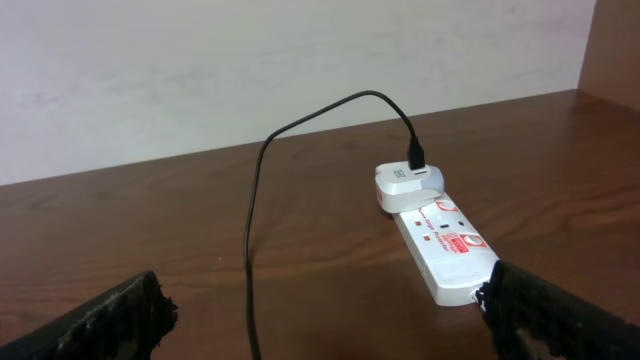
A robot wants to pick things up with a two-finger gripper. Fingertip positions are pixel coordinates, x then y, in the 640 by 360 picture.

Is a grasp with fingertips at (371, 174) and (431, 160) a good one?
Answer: Yes

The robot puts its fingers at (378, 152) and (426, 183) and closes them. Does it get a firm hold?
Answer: No

